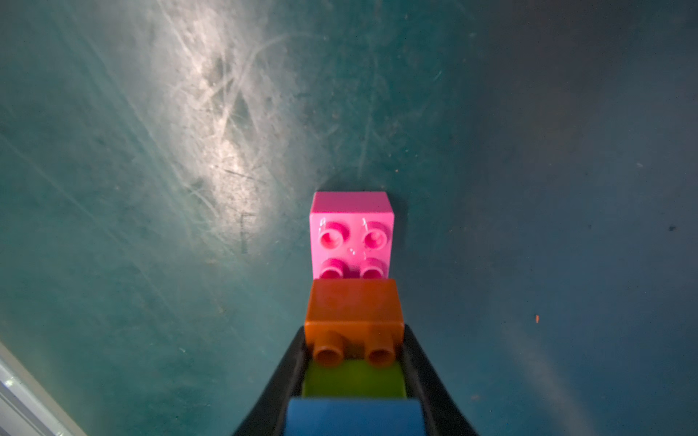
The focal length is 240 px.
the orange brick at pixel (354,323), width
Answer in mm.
31 millimeters

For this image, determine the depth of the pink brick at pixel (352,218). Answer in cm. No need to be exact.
9 centimeters

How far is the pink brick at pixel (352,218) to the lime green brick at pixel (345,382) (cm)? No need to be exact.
5 centimeters

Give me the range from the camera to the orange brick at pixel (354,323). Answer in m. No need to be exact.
0.08 meters

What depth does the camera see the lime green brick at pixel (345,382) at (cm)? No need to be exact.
7 centimeters

